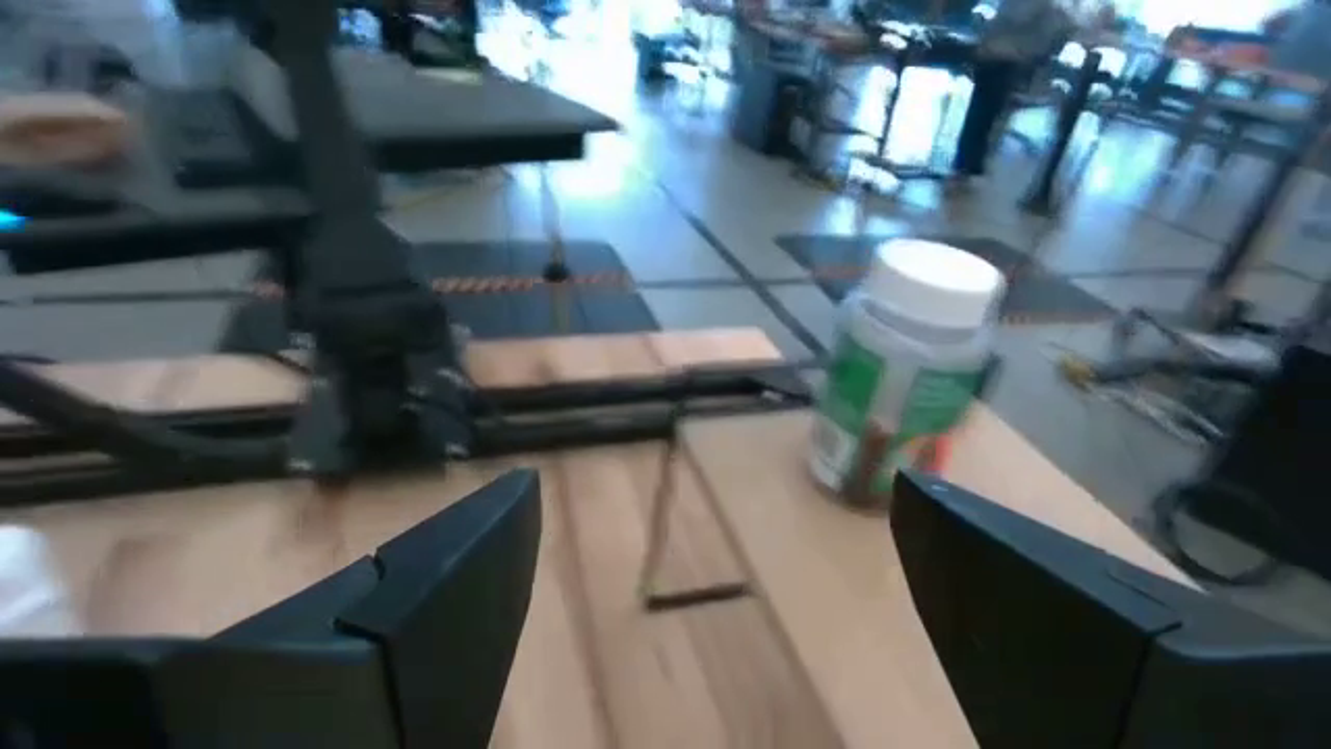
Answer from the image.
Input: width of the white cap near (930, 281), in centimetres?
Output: ~4.9 centimetres.
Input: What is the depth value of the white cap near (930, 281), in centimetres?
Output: ~26.2 centimetres.
